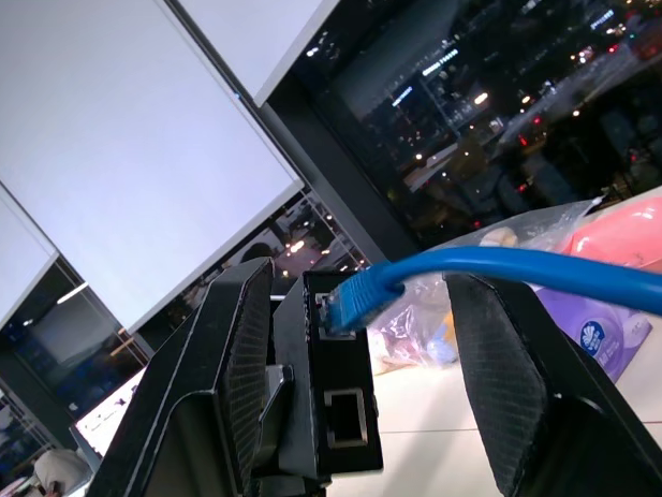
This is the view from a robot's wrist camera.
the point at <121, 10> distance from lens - 95.3 cm
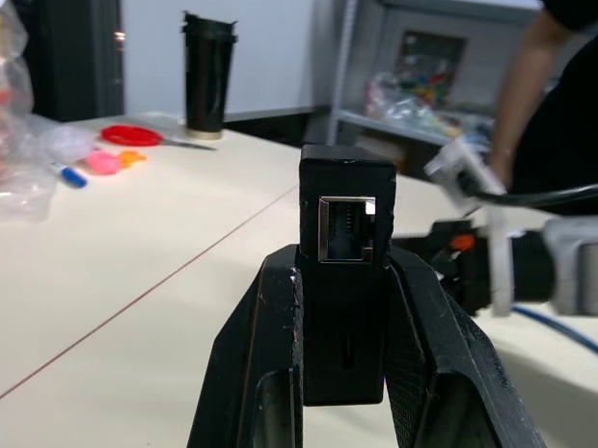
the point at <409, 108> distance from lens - 131.8 cm
